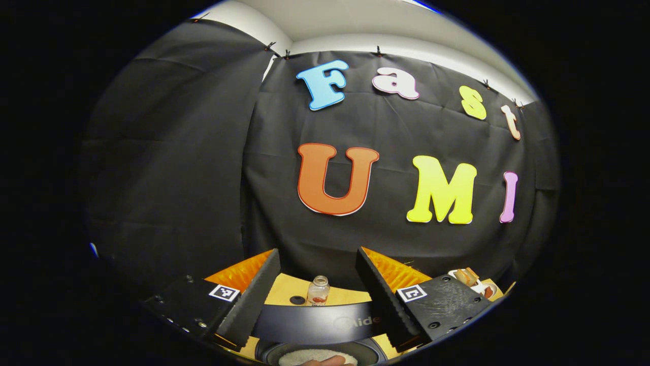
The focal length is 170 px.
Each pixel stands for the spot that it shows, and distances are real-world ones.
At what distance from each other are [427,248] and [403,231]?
160 millimetres

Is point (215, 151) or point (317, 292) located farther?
point (215, 151)

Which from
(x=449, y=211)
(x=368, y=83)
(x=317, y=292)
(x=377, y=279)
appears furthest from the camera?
(x=368, y=83)

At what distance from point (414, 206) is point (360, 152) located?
324 millimetres

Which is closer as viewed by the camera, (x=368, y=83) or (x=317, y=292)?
(x=317, y=292)

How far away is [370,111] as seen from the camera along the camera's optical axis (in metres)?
0.609

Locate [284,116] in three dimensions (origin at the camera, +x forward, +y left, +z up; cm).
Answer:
(66.5, 18.5, 35.0)

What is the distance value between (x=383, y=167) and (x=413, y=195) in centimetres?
17.6

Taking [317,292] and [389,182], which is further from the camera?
[389,182]

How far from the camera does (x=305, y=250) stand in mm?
631

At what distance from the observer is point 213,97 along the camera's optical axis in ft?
1.494

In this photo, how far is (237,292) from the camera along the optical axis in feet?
0.205

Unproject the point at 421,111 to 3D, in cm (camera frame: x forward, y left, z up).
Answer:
(56.3, -43.7, 37.4)

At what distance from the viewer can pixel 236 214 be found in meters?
0.645

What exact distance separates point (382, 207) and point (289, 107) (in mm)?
645

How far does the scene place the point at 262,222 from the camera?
0.686m

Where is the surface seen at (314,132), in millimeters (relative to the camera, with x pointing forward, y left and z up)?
(647, 42, 244)

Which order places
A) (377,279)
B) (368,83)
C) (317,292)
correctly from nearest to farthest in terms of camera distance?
(377,279) < (317,292) < (368,83)

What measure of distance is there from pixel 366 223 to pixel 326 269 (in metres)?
0.288

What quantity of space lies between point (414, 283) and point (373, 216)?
0.536 meters

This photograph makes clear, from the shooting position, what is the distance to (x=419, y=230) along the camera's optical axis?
1.826 feet

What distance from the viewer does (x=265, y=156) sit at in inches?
25.81

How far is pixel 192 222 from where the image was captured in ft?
1.516
